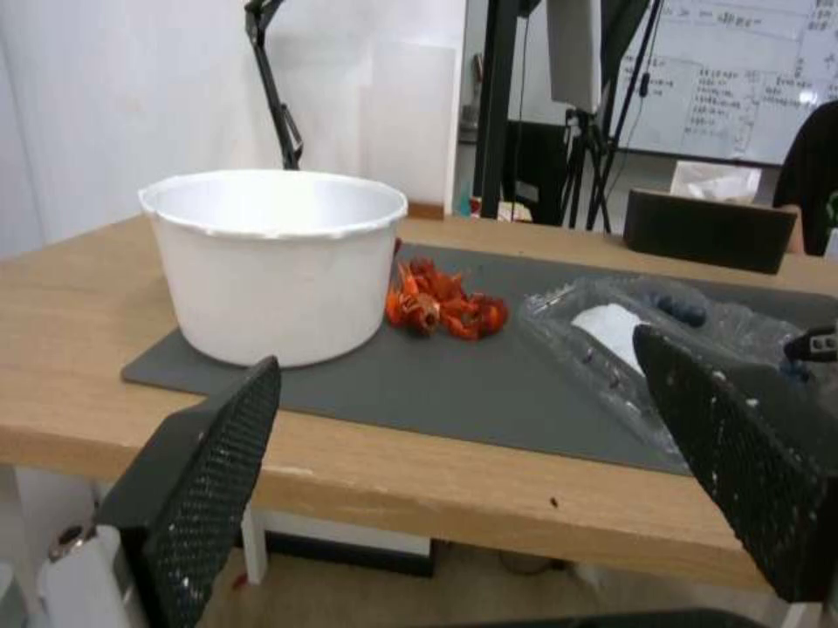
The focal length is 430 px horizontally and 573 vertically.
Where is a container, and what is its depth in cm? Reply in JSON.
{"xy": [278, 255], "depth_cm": 29.2}
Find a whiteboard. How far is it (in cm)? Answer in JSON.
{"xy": [740, 71], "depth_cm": 207.8}
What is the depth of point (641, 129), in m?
2.186
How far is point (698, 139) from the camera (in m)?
2.173
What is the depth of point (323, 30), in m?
0.771
